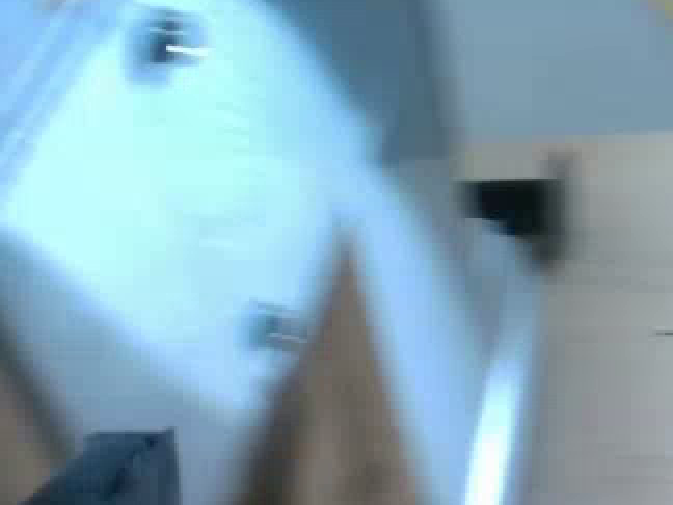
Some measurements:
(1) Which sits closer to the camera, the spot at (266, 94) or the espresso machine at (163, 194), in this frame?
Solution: espresso machine at (163, 194)
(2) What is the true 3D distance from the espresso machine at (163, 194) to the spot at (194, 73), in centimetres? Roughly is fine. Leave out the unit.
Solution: 3
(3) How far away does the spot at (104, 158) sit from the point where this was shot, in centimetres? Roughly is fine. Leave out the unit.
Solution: 25
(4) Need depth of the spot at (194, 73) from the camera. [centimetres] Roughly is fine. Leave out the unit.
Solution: 28
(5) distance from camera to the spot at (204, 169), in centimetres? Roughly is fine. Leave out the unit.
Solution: 28
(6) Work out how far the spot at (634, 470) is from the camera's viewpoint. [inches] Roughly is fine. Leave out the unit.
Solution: 20
